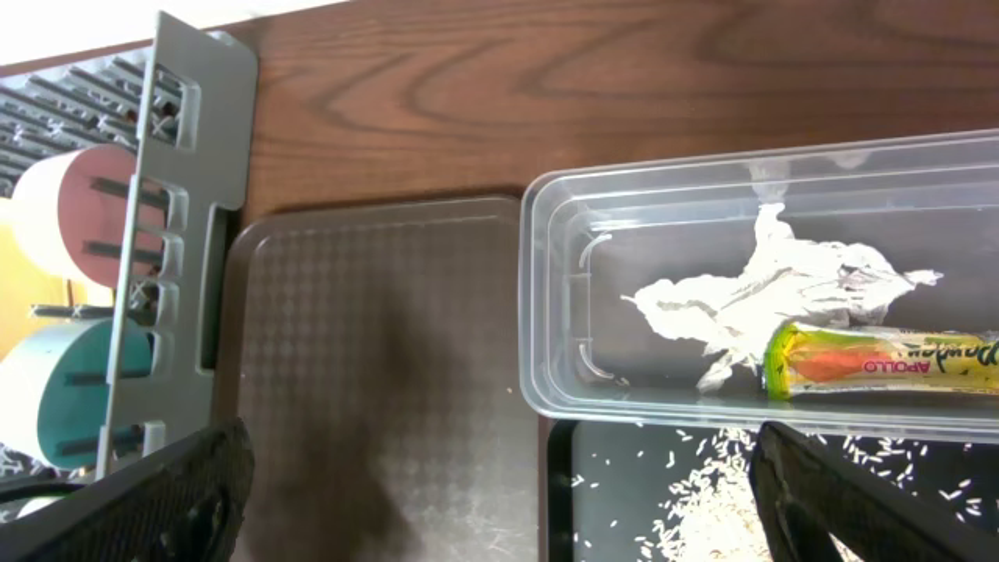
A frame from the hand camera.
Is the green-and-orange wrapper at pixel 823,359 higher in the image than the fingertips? Yes.
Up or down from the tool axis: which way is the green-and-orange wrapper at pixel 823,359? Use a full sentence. For pointing at the green-and-orange wrapper at pixel 823,359, the required vertical shift in the end effector's frame is down.
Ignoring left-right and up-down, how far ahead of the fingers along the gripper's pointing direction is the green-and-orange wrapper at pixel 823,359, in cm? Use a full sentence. To be level with the green-and-orange wrapper at pixel 823,359, the gripper must still advance 17.1 centimetres.
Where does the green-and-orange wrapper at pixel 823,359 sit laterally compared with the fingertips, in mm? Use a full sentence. The side-to-side move that centers the gripper on the green-and-orange wrapper at pixel 823,359 is 186 millimetres right.
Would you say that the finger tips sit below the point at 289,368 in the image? Yes.
